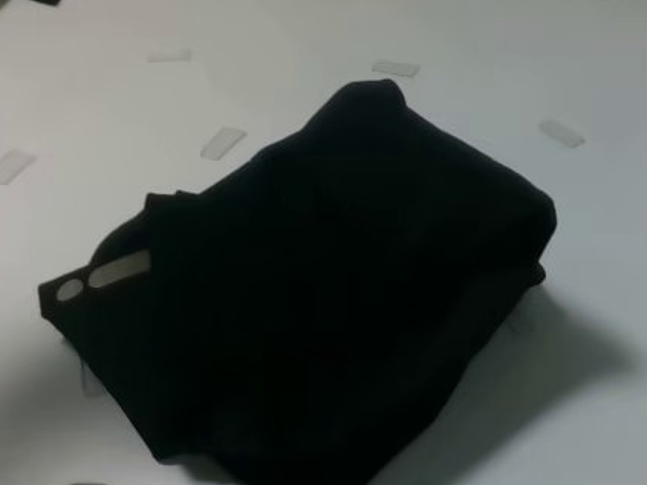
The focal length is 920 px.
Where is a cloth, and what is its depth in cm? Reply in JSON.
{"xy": [317, 300], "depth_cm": 45.2}
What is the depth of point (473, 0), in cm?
69.2
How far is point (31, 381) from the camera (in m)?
0.482
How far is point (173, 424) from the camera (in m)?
0.444
